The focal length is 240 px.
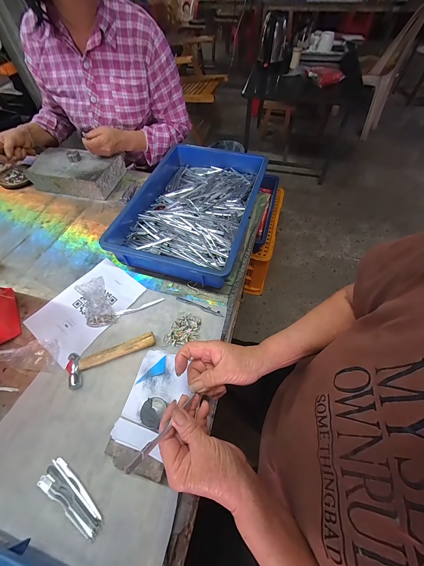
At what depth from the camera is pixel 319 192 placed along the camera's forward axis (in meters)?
1.421

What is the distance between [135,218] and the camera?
0.588 m

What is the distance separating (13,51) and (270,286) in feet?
5.094

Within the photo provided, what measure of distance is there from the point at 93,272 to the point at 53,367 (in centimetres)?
21.3

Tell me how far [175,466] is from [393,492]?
0.188 m

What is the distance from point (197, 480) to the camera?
23.6 centimetres

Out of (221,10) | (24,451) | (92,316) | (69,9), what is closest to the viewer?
(24,451)

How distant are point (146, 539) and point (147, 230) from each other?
534 mm

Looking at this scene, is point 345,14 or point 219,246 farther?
point 345,14

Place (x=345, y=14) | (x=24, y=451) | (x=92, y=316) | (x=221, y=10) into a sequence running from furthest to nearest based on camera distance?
(x=221, y=10)
(x=345, y=14)
(x=92, y=316)
(x=24, y=451)

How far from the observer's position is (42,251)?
58.2 cm

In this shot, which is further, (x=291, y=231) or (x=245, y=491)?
(x=291, y=231)

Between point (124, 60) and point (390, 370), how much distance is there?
865 millimetres

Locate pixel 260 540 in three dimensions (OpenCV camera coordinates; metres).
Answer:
(0.044, 0.234, 0.218)

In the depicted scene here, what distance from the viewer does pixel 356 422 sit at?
0.713 feet

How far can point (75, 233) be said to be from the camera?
61.4 centimetres

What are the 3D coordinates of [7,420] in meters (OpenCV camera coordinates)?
(-0.330, 0.222, 0.387)

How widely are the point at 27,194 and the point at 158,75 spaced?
499 mm

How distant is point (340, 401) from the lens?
0.239 meters

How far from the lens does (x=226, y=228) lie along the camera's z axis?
0.580 meters

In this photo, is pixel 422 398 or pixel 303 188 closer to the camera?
pixel 422 398

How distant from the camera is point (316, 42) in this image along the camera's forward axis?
3.742ft

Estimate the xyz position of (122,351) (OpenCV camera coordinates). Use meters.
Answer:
(-0.164, 0.125, 0.437)
